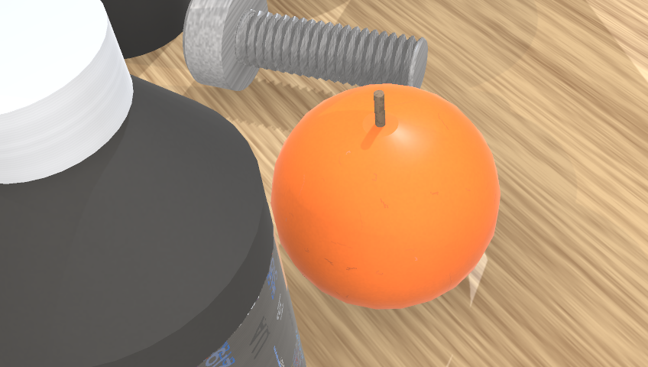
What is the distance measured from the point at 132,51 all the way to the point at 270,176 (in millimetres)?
85

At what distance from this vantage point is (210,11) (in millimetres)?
260

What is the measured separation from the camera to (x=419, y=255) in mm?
187

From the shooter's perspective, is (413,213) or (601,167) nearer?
(413,213)

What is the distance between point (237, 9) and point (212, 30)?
0.040ft

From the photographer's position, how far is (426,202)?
0.185 m

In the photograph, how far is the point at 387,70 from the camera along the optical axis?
254 millimetres

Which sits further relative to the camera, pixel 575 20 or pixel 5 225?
pixel 575 20

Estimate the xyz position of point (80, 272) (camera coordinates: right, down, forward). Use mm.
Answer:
(-36, 13, 117)

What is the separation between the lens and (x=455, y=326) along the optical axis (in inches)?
8.59

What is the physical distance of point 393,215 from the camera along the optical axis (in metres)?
0.184

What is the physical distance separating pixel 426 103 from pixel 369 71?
0.204 ft

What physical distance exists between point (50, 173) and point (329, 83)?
18.2 centimetres

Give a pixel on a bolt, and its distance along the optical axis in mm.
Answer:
(292, 47), 261 mm

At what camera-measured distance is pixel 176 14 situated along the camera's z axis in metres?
0.303

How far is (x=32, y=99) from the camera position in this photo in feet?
0.335

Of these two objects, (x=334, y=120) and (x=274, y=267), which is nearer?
(x=274, y=267)

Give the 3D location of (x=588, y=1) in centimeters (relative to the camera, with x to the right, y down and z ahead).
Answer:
(10.1, -6.9, 30.1)
